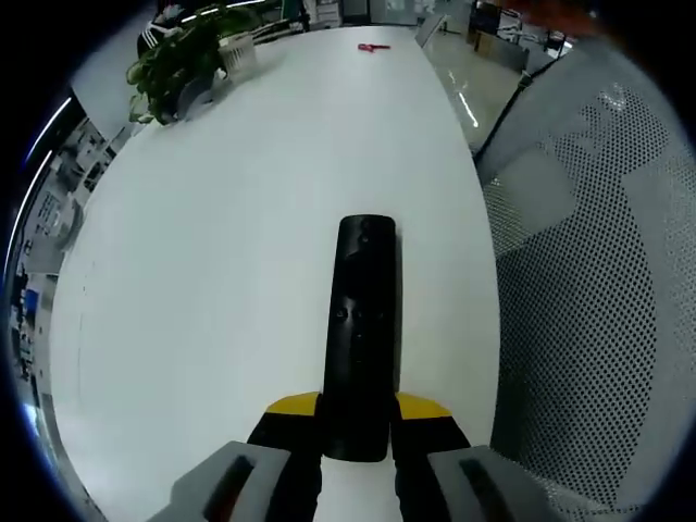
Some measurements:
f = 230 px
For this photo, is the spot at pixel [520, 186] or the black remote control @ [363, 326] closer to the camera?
The black remote control @ [363, 326].
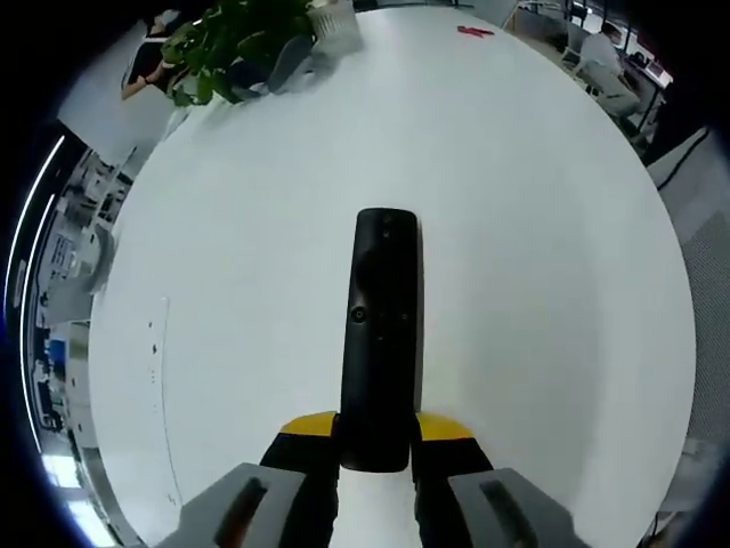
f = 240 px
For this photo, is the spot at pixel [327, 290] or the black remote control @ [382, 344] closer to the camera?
The black remote control @ [382, 344].
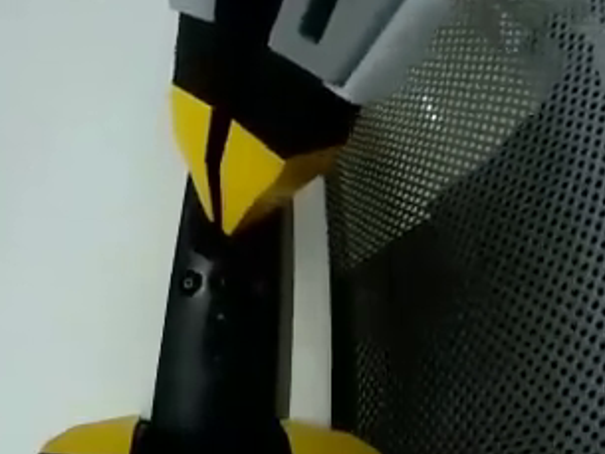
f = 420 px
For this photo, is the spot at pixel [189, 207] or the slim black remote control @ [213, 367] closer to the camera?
The slim black remote control @ [213, 367].
